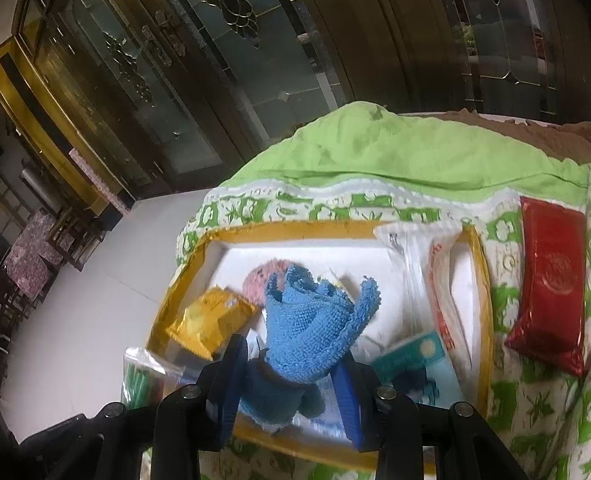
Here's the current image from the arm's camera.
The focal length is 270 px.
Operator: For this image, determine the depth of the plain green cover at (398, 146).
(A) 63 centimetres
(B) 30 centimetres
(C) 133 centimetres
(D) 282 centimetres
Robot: (B)
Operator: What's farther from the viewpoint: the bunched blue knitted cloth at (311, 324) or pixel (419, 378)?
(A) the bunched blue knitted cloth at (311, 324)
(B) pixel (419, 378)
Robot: (B)
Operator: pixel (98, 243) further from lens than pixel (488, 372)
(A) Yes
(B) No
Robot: (A)
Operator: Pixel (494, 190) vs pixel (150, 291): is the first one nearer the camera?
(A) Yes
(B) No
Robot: (A)
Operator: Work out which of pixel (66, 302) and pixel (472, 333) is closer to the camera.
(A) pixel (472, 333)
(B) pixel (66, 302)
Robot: (A)
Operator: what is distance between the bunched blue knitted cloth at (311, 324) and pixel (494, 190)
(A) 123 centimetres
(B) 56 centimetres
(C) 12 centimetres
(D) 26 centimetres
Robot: (D)
